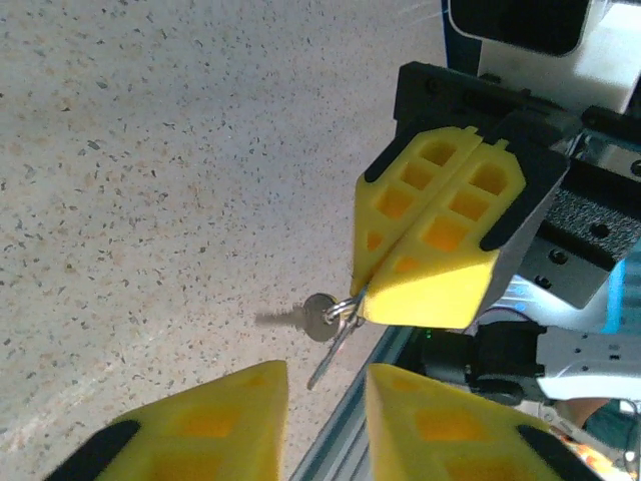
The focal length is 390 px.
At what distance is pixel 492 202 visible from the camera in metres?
0.112

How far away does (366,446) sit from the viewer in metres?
0.393

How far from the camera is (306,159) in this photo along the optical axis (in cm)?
29.4

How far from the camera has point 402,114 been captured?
0.542ft

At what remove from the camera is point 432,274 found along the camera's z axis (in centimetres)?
10.6

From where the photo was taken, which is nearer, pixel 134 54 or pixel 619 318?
pixel 134 54

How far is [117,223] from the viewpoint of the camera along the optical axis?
0.172m

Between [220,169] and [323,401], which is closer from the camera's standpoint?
[220,169]

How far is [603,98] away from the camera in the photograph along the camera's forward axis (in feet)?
0.442

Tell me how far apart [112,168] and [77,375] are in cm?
8.8

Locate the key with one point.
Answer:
[321, 319]

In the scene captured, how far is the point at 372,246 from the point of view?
0.116m

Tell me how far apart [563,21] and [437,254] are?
7.5cm

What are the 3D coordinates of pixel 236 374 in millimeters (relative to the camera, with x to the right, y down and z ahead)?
(-18, 28, 82)

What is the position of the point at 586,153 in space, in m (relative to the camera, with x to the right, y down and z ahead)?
(0.093, -0.030, 0.135)

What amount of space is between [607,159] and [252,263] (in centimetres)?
18.7

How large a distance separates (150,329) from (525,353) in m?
0.386

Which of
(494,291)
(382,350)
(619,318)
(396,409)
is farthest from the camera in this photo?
(619,318)
